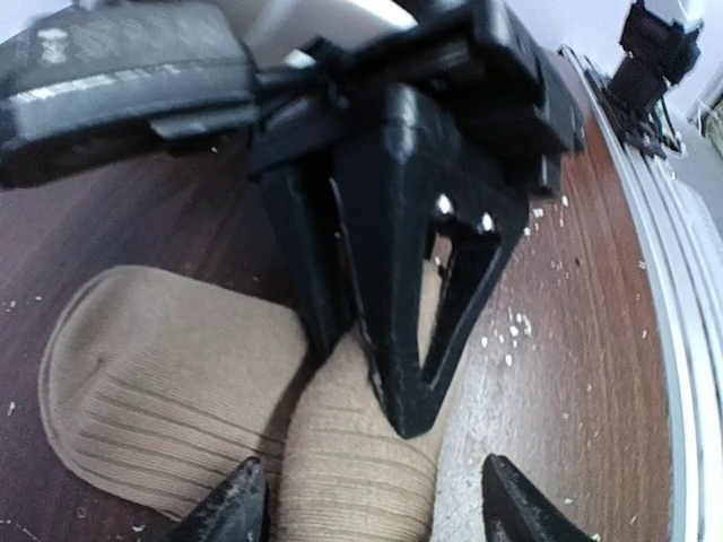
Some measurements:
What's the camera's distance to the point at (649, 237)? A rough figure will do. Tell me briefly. Somewhere near 23 centimeters.
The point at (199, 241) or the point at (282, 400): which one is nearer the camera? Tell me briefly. The point at (282, 400), I think.
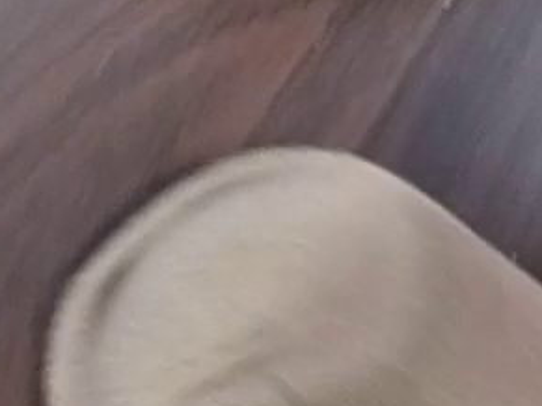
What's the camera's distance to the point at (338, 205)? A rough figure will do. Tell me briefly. Somewhere near 11 centimeters.
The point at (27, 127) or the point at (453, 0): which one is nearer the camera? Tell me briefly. The point at (27, 127), I think.
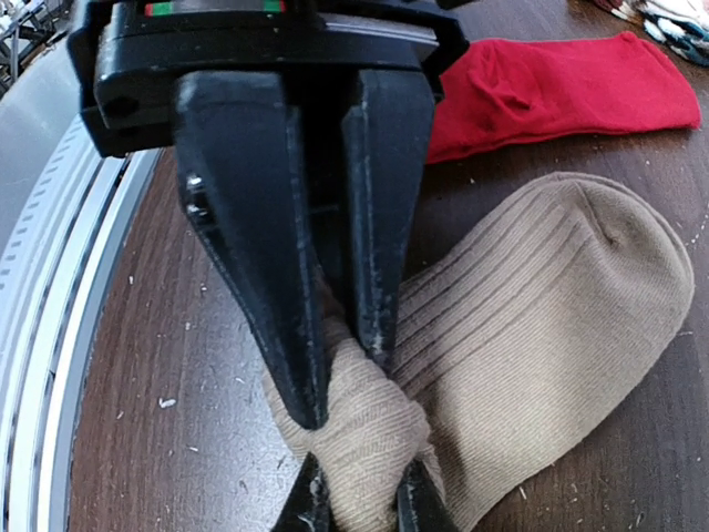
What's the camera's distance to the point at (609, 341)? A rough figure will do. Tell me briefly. Somewhere near 10 centimeters.
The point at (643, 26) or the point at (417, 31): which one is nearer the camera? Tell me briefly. The point at (417, 31), I think.
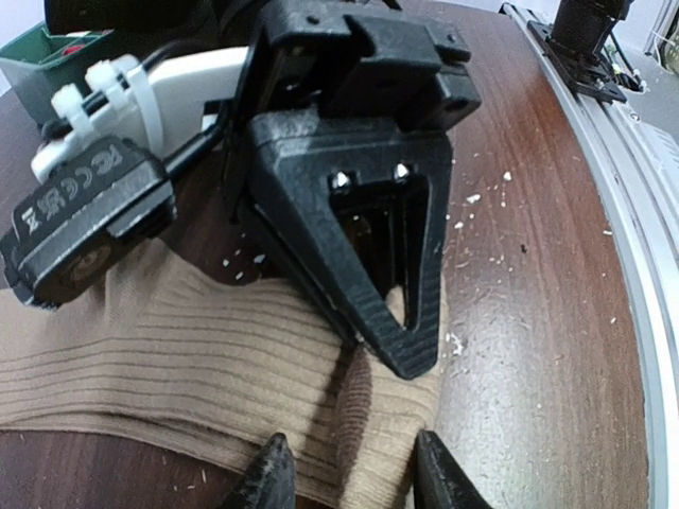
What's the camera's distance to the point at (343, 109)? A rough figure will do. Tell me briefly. Somewhere near 9 centimeters.
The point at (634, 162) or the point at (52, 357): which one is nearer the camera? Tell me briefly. The point at (52, 357), I think.
